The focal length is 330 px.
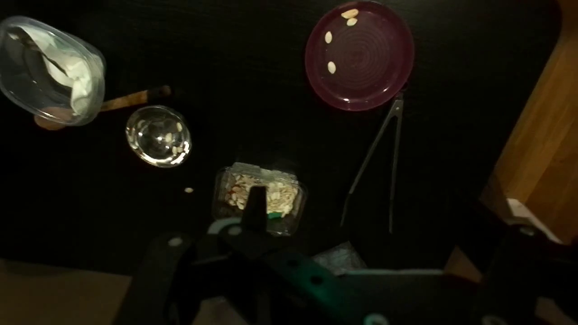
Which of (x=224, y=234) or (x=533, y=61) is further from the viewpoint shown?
(x=533, y=61)

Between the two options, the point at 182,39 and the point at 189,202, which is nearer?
the point at 182,39

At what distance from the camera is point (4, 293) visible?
82.3cm

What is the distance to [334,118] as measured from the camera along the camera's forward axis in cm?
63.8

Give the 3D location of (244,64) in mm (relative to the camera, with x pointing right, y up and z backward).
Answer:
(-84, 180, -600)

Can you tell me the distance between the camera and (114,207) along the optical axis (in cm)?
77.2

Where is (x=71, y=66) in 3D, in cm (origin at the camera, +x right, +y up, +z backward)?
(-39.3, 17.5, -59.4)

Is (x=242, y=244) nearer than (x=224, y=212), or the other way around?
(x=242, y=244)

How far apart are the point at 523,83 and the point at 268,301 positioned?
26.45 inches

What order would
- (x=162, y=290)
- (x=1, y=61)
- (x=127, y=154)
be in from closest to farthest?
(x=162, y=290) → (x=1, y=61) → (x=127, y=154)

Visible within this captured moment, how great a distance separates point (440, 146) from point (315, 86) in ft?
0.91

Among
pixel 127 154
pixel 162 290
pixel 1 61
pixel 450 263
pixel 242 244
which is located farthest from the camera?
pixel 450 263

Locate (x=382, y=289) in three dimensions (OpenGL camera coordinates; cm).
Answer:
(2.5, -3.4, -9.0)

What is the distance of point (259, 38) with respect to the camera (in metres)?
0.58

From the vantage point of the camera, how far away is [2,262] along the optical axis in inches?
34.36

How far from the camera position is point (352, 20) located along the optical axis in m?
0.55

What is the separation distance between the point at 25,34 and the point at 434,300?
0.70 m

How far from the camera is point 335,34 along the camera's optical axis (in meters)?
0.56

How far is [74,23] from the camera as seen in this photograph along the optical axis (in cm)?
58.3

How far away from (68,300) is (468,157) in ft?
3.24

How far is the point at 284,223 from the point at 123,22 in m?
0.48

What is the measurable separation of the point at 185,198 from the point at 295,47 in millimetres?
411

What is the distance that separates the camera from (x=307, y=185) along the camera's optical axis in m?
0.71
